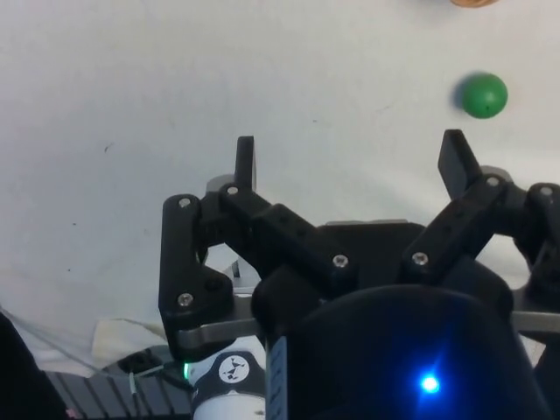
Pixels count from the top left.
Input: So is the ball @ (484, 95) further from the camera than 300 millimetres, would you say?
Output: yes
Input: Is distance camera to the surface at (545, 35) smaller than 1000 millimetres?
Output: yes
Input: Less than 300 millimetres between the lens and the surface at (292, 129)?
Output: no
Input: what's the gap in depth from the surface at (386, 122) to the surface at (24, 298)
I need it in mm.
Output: 185 millimetres
